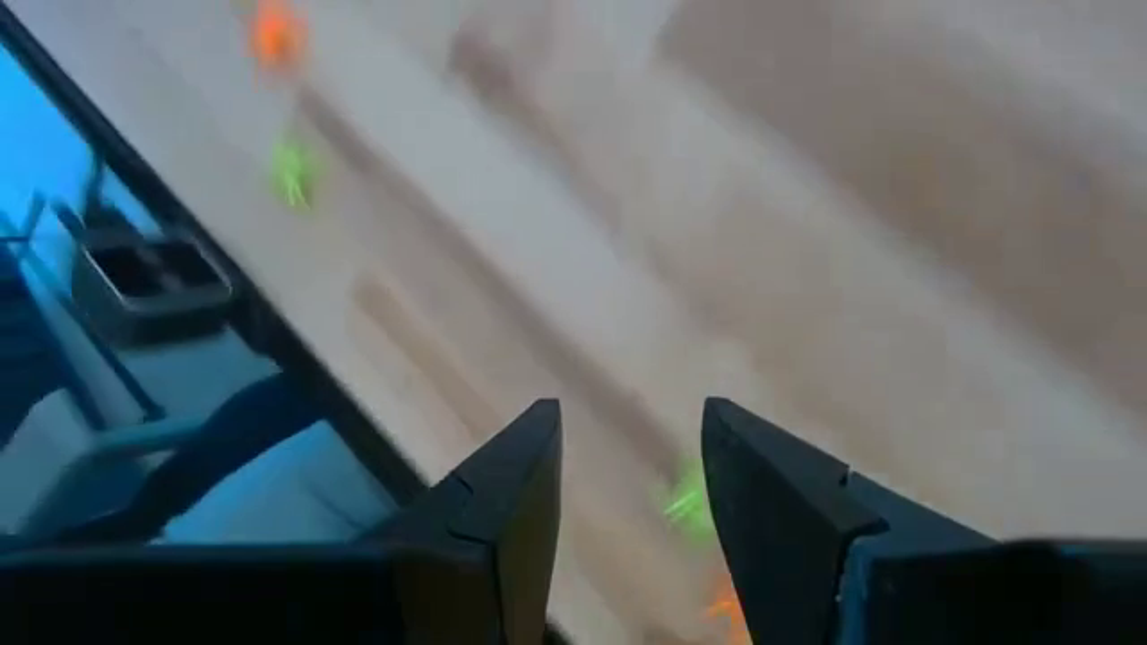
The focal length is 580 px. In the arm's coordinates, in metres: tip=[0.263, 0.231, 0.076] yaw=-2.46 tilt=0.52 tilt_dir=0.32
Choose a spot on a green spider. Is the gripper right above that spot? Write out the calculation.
Green spider: pixel (293, 163)
Going straight down, the gripper lands at: (742, 342)
Offset right in the picture ≈ -0.192 m
Offset up in the picture ≈ 0.060 m
Picture right, in the arm's axes = (cos(yaw), sin(yaw)) = (cos(-2.46), sin(-2.46)) = (-0.777, -0.630)
Picture up, in the arm's axes = (-sin(yaw), cos(yaw)) = (0.630, -0.777)
Move = offset right · picture right + offset up · picture up = -0.192 · (-0.777, -0.630) + 0.060 · (0.630, -0.777) = (0.187, 0.074) m
Goal = tip + move = (0.263, 0.231) + (0.187, 0.074) = (0.450, 0.305) m
Length of the move = √(0.187² + 0.074²) = 0.201 m
Lined up (within 0.02 m)? 0.201 ≥ 0.02, so no
